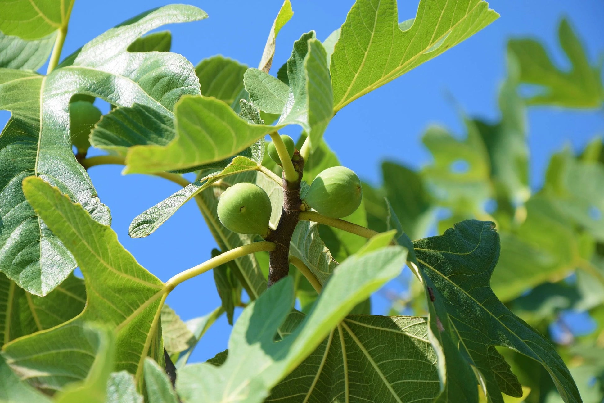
Prompt: Can I get the width of the leaf stalk @ <220, 261> in inches?
Response: 0.2 inches

Prompt: I'm curious how wide the unripe fig @ <335, 192> is. (in inches)
Response: 1.2 inches

Prompt: Estimate how far the unripe fig @ <335, 192> lies from the leaf stalk @ <220, 261> in the physical scene. (in inches)
Response: 3.2 inches

Prompt: need width of the brown woody branch @ <286, 225>
(in inches)
Response: 0.4 inches

Prompt: How long is the leaf stalk @ <220, 261>, as best you can tell in inches?
Response: 2.7 inches

